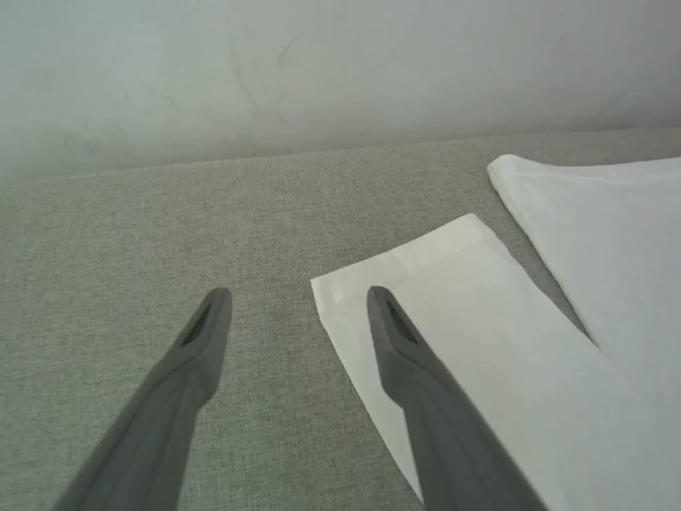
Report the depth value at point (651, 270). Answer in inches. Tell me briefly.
The camera is separated from point (651, 270) by 7.8 inches.
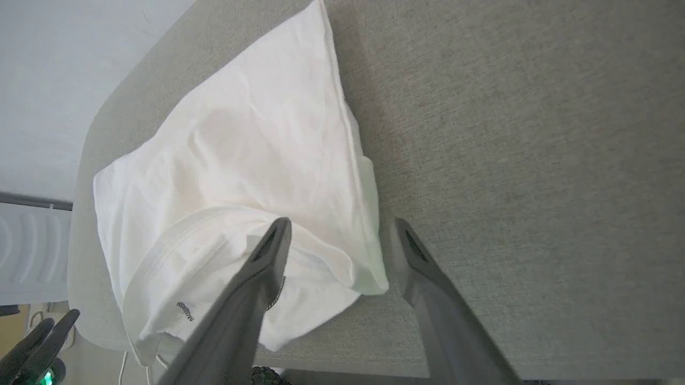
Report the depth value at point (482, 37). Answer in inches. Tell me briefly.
The camera is separated from point (482, 37) by 5.4 inches.
